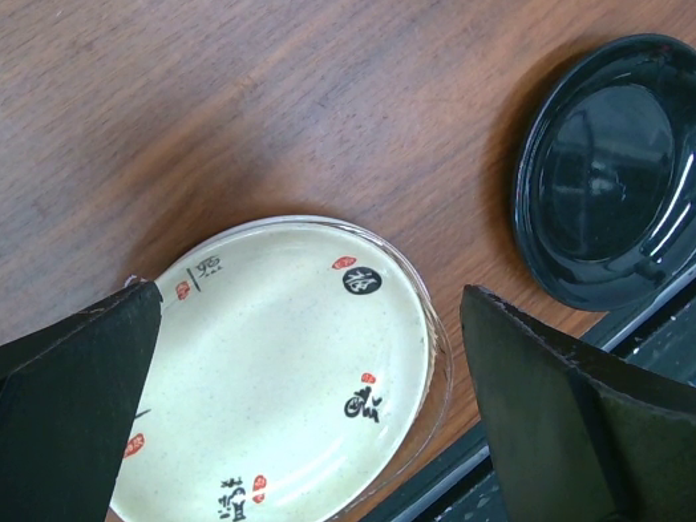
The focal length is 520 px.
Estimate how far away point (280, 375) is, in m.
0.237
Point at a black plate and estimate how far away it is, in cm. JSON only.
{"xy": [626, 161], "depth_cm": 28.9}
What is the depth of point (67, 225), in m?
0.209
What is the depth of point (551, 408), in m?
0.090
